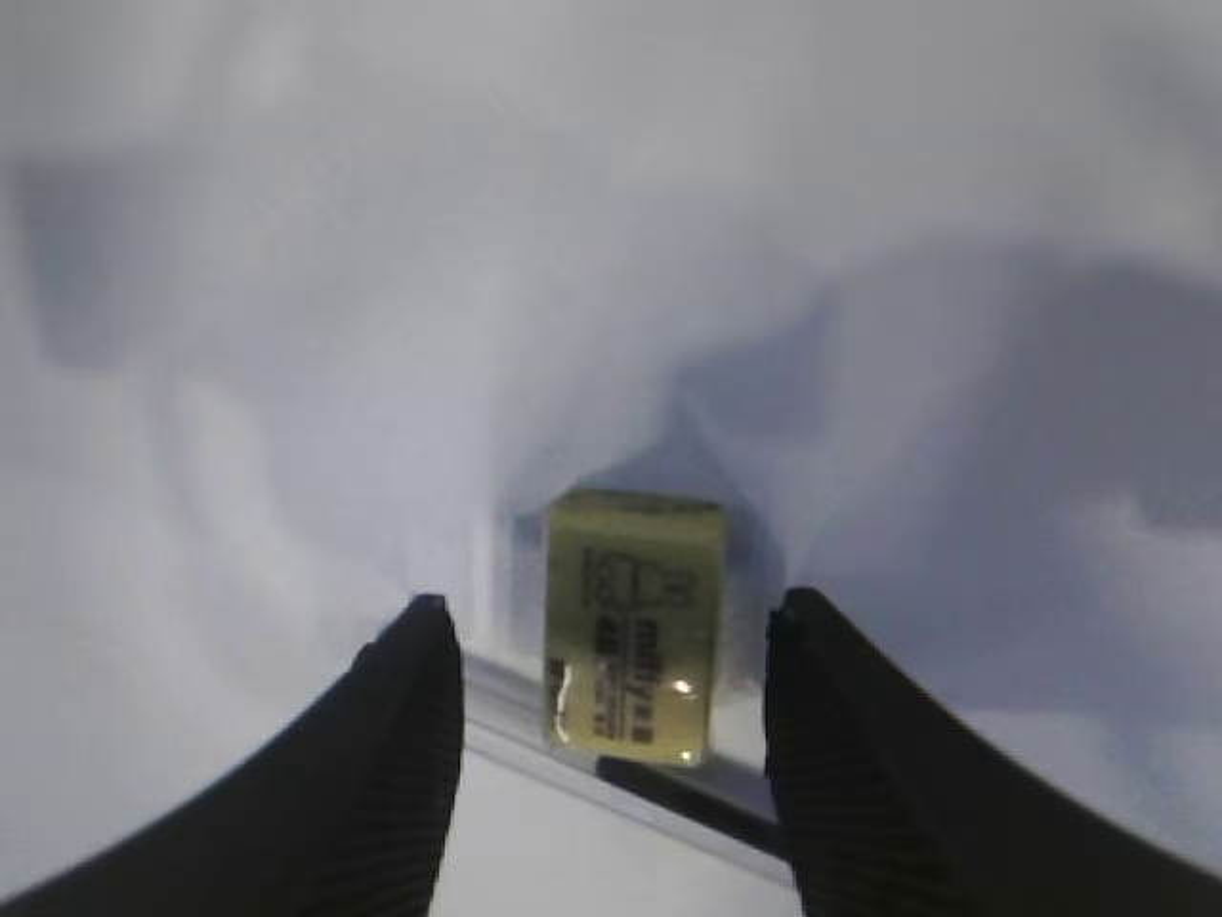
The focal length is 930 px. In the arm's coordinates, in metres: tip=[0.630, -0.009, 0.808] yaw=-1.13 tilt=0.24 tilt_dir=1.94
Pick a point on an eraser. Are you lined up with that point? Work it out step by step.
Eraser: at (634, 629)
Spot straight below the gripper: (606, 618)
Gap right in the picture ≈ 0.004 m
Gap up in the picture ≈ 0.002 m
Picture right, in the arm's axes = (cos(yaw), sin(yaw)) = (cos(-1.13), sin(-1.13)) = (0.427, -0.904)
Picture up, in the arm's axes = (-sin(yaw), cos(yaw)) = (0.904, 0.427)
Move = gap right × picture right + gap up × picture up = 0.004 × (0.427, -0.904) + 0.002 × (0.904, 0.427) = (0.004, -0.003) m
Goal = tip + move = (0.630, -0.009) + (0.004, -0.003) = (0.634, -0.012) m
Length of the move = √(0.004² + (-0.003)²) = 0.005 m
Lined up (within 0.02 m)? 0.005 < 0.02, so yes
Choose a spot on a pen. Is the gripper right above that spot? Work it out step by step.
Pen: at (669, 786)
Spot straight below the gripper: (606, 618)
Gap right in the picture ≈ 0.009 m
Gap up in the picture ≈ -0.028 m
Picture right, in the arm's axes = (cos(yaw), sin(yaw)) = (cos(-1.13), sin(-1.13)) = (0.427, -0.904)
Picture up, in the arm's axes = (-sin(yaw), cos(yaw)) = (0.904, 0.427)
Move = gap right × picture right + gap up × picture up = 0.009 × (0.427, -0.904) + (-0.028) × (0.904, 0.427) = (-0.021, -0.020) m
Goal = tip + move = (0.630, -0.009) + (-0.021, -0.020) = (0.609, -0.029) m
Length of the move = √((-0.021)² + (-0.020)²) = 0.029 m
Lined up (within 0.02 m)? 0.029 ≥ 0.02, so no
